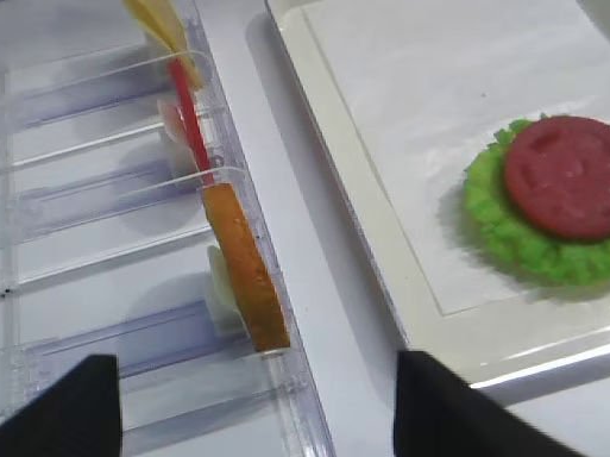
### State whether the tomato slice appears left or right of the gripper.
Right

